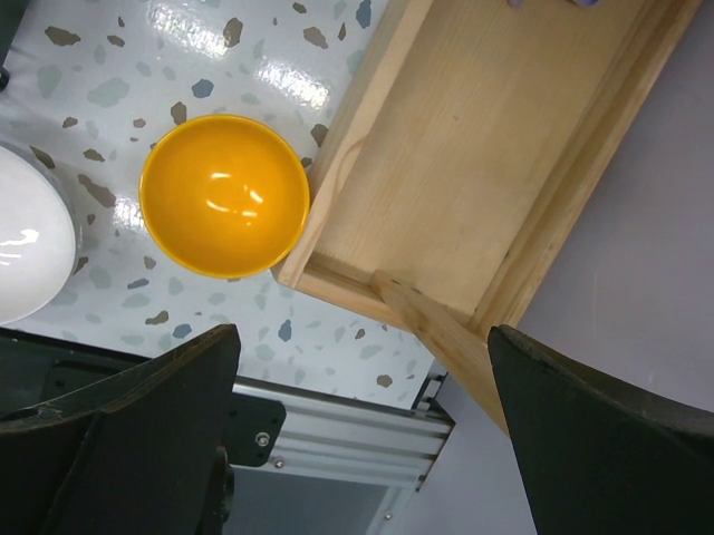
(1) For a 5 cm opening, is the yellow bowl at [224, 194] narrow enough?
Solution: no
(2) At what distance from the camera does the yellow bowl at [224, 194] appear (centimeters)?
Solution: It's about 32.8 cm away.
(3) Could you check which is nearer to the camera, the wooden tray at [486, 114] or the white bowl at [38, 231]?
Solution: Pretty sure it's the white bowl.
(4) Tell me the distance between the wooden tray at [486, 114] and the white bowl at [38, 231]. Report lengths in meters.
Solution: It's about 0.376 m.
